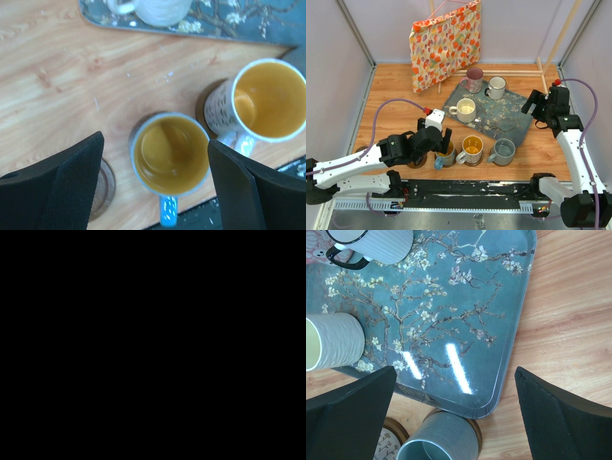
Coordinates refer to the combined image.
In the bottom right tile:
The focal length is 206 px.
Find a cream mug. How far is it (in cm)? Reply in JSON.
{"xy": [322, 341], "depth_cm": 31.0}
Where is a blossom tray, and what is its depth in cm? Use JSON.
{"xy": [499, 326], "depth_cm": 30.8}
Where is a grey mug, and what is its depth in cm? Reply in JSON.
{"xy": [439, 444], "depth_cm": 25.5}
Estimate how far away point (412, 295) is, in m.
0.348
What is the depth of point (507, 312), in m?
0.302
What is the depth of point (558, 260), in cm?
28.0
